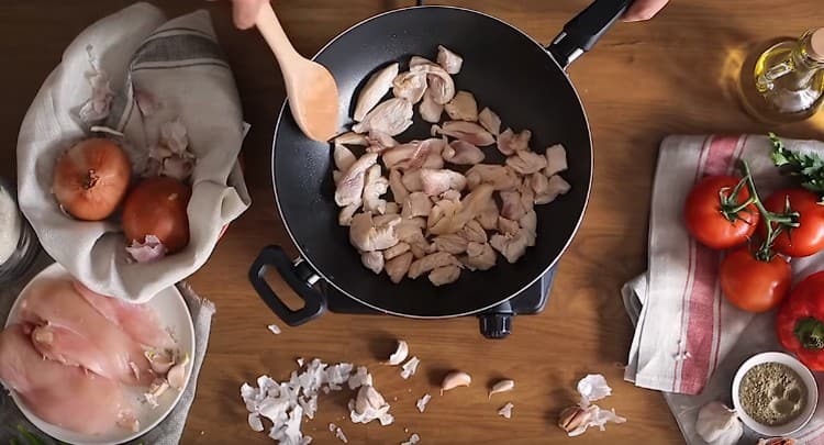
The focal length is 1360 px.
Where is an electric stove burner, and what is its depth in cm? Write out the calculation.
Location: (486, 319)
Edges: (327, 308), (545, 306)
Size in the image = sqrt((545 - 327)**2 + (308 - 306)**2) = 218 px
True size ~ 20.5 cm
Depth = focal length * true size / size in the image = 1360 * 20.5 / 218 = 127.9 cm
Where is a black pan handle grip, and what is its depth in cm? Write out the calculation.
Location: (293, 280)
Edges: (259, 254), (315, 316)
Size in the image = sqrt((315 - 259)**2 + (316 - 254)**2) = 84 px
True size ~ 7.9 cm
Depth = focal length * true size / size in the image = 1360 * 7.9 / 84 = 127.9 cm
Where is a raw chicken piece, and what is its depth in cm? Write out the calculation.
Location: (81, 334)
Edges: (26, 296), (149, 381)
Size in the image = sqrt((149 - 26)**2 + (381 - 296)**2) = 150 px
True size ~ 14.7 cm
Depth = focal length * true size / size in the image = 1360 * 14.7 / 150 = 133.3 cm
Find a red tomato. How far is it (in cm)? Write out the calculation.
Location: (713, 215)
Edges: (694, 186), (743, 242)
Size in the image = sqrt((743 - 694)**2 + (242 - 186)**2) = 74 px
True size ~ 7.0 cm
Depth = focal length * true size / size in the image = 1360 * 7.0 / 74 = 128.6 cm
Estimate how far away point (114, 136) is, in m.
1.322
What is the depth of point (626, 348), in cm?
133.2
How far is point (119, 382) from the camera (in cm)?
135.2
